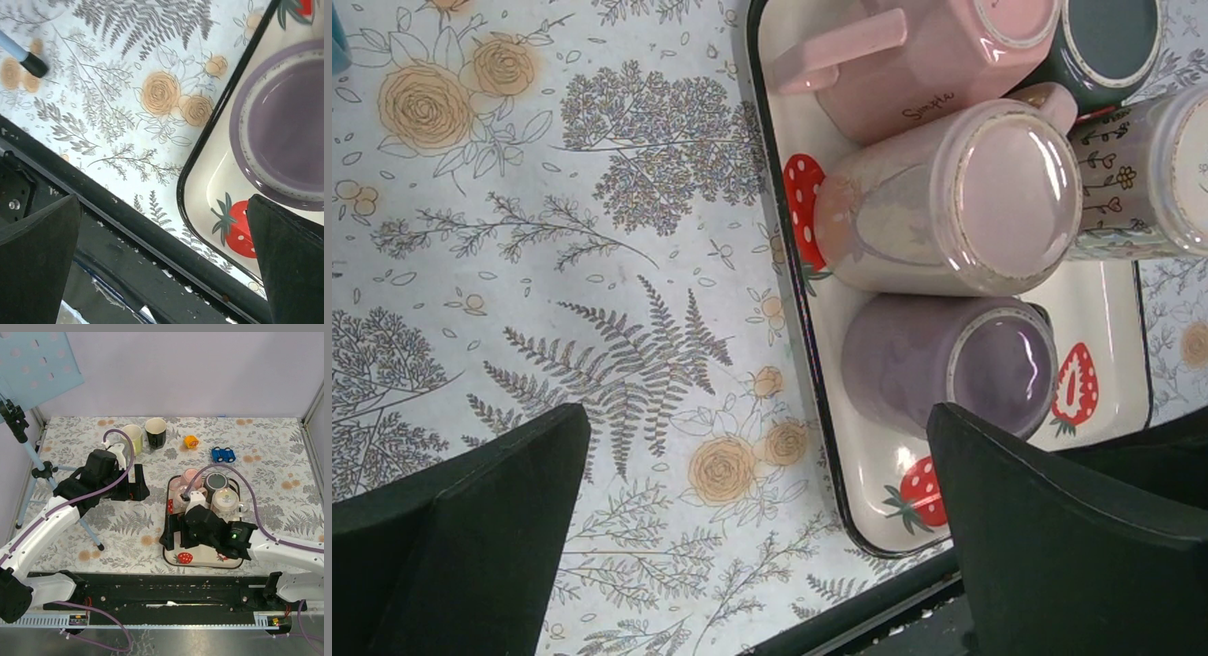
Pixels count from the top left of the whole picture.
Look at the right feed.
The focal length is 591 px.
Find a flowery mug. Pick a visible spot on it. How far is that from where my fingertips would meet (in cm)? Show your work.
Where the fingertips would meet: pixel (761, 408), depth ≈ 14.9 cm
Flowery mug: pixel (1186, 172), depth ≈ 28.9 cm
Forward = object depth − fingertip depth = 28.9 − 14.9 = 14.0 cm
Right of the fingertips ≈ 20.9 cm
Down from the fingertips ≈ -9.9 cm
Straight-line distance = √(forward² + right² + down²) = √(14.0² + 20.9² + (-9.9)²) = 27.0 cm
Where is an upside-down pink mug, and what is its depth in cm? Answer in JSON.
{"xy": [995, 198], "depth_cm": 24.9}
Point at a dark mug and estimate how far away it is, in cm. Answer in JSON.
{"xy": [1102, 43], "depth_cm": 29.9}
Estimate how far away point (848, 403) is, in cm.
36.0
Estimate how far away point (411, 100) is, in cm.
27.1
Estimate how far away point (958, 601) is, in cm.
40.7
